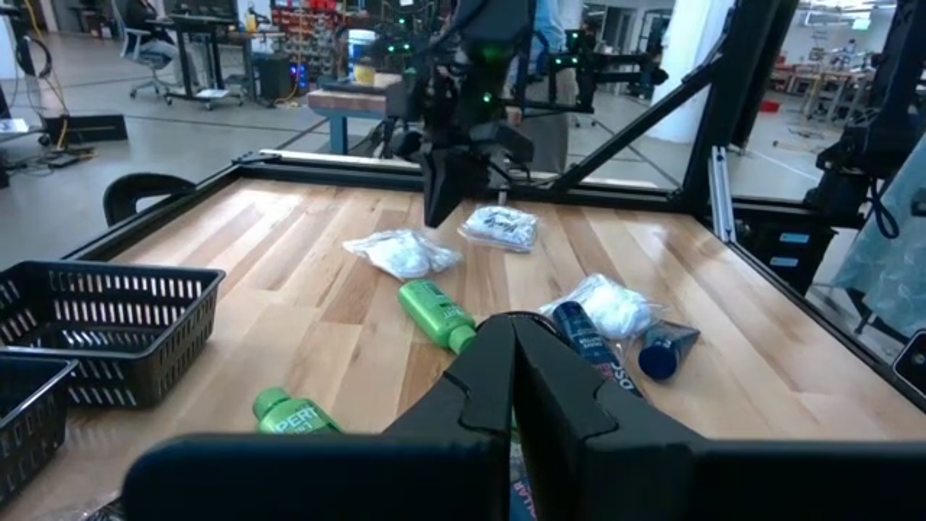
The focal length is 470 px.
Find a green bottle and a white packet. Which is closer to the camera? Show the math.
Green bottle: at (449, 324), depth: about 37.8 cm
White packet: at (397, 251), depth: about 50.0 cm
Comparison: 37.8 < 50.0
Answer: green bottle
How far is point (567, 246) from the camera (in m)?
0.60
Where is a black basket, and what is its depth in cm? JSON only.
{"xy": [117, 317], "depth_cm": 37.1}
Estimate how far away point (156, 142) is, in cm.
361.5
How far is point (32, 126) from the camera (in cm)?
329.6
